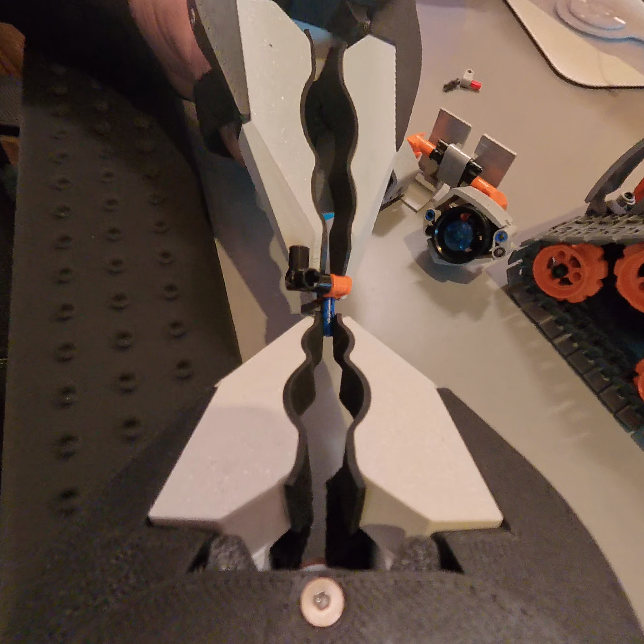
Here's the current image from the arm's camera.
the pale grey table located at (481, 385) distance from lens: 8 inches
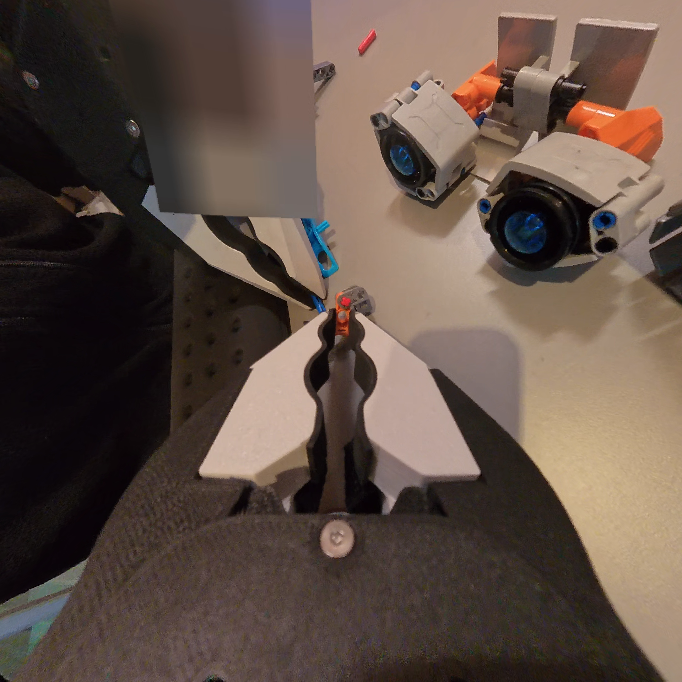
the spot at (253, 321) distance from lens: 7 inches
